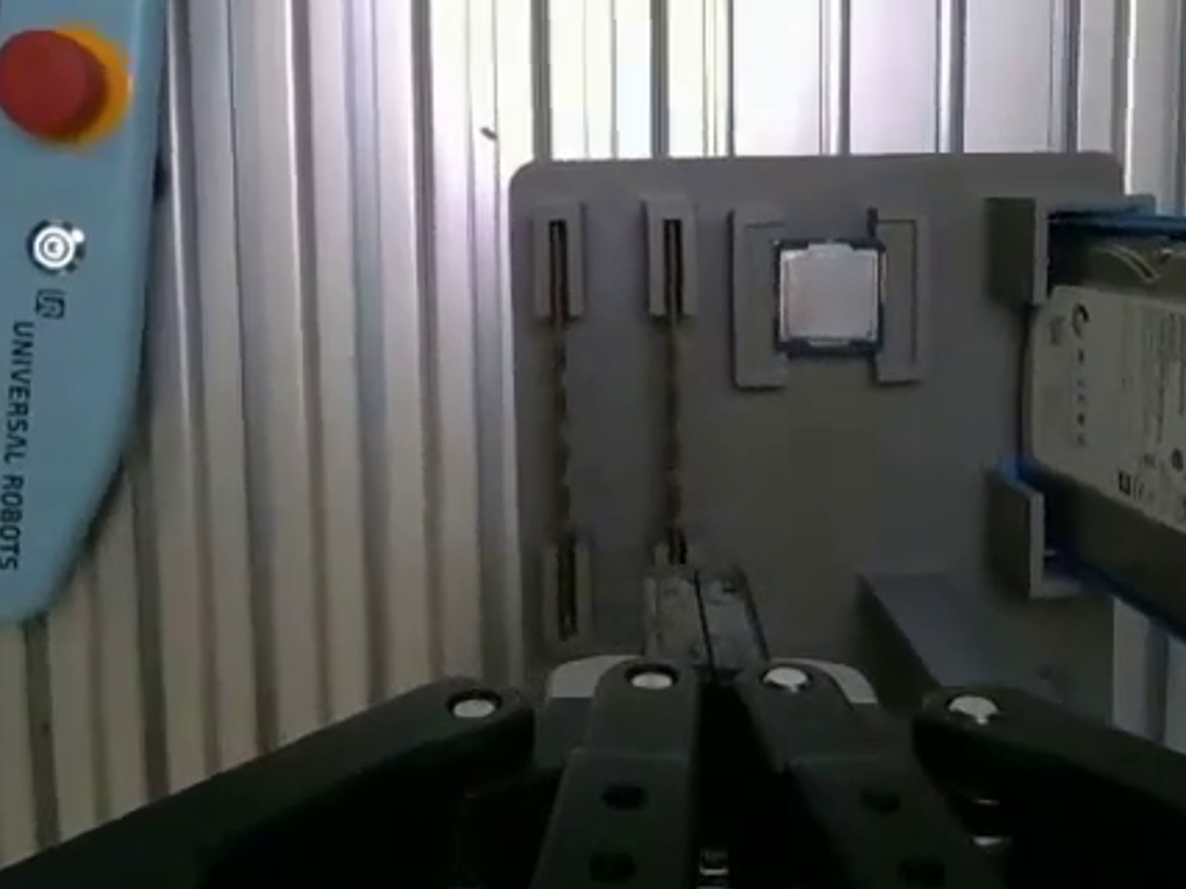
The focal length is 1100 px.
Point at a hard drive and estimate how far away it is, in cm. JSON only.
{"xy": [1181, 457], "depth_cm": 27.8}
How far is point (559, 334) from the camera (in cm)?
36.5
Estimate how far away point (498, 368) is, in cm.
37.6
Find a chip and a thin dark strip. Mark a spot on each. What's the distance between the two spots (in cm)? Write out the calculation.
Chip: pixel (831, 295), depth ≈ 35.7 cm
Thin dark strip: pixel (667, 437), depth ≈ 37.0 cm
Gap in the image plane ≈ 7.1 cm
Depth gap = 37.0 − 35.7 = 1.3 cm
Straight-line distance = √(gap in the image plane² + depth gap²) = √(7.1² + 1.3²) = 7.2 cm
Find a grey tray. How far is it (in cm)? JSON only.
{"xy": [834, 484], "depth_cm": 37.4}
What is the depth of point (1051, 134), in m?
0.374
